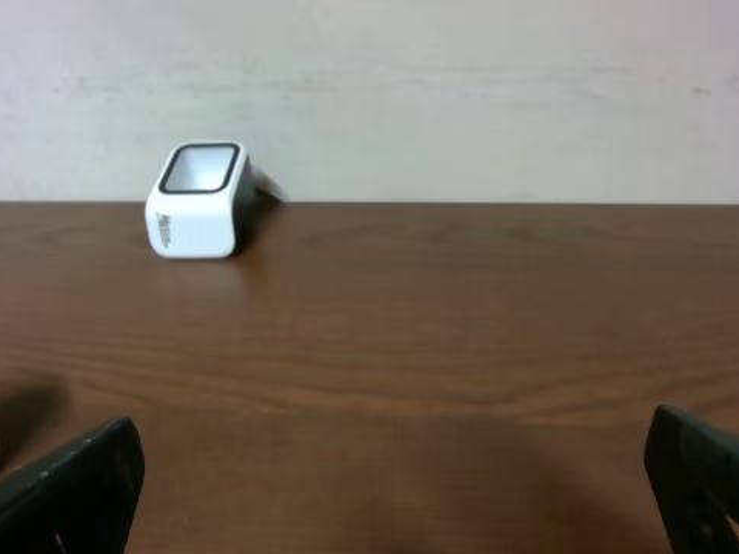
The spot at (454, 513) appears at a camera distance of 26.0 cm.
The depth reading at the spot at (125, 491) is 9.1 cm.
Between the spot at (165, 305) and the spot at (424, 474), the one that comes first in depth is the spot at (424, 474).
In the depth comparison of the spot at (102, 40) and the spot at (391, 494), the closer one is the spot at (391, 494).
